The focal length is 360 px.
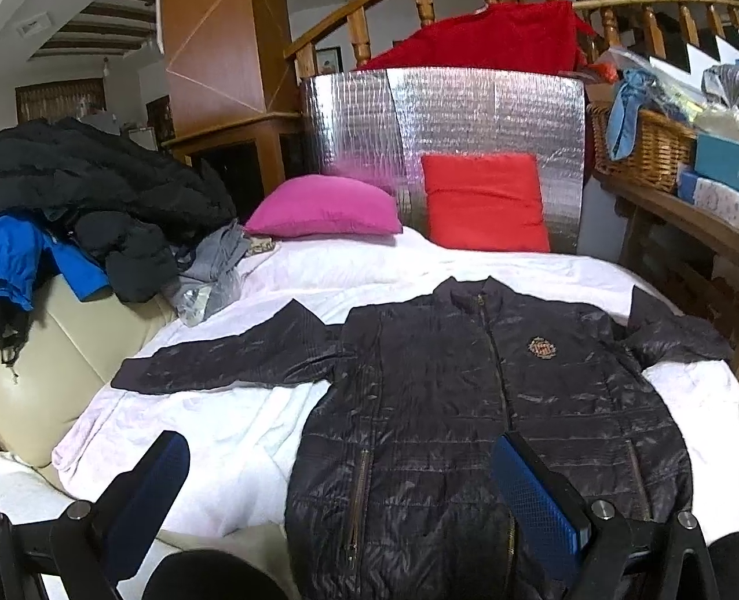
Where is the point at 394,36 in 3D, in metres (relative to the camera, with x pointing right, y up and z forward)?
(0.365, 3.114, 3.329)

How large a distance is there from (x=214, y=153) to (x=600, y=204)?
1.369 meters

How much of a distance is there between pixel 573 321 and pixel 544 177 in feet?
2.471

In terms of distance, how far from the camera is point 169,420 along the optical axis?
17.71 inches

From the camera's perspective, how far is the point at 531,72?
3.030ft

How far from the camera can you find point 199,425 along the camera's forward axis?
437mm

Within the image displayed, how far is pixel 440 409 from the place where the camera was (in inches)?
16.31

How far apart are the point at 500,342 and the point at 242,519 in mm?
442

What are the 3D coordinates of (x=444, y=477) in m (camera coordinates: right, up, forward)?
(0.081, -0.180, 0.329)

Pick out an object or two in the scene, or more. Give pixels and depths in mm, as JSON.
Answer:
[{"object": "red cushion", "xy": [485, 203], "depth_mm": 1043}, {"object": "pink cushion", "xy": [322, 214], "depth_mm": 844}, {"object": "silver foil panel", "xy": [456, 113], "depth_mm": 1068}, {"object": "white sheet", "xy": [218, 431], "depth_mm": 426}, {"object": "dark quilted jacket", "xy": [467, 414], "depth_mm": 399}]

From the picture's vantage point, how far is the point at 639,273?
1.080 m

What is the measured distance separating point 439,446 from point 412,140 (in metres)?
1.058

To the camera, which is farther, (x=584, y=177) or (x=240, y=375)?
(x=584, y=177)

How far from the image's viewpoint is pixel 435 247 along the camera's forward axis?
0.939 m

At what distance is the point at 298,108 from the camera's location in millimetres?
1169

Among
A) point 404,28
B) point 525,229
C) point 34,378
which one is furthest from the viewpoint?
point 404,28

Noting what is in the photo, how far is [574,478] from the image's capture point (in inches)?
11.92

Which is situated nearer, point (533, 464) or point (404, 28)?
point (533, 464)
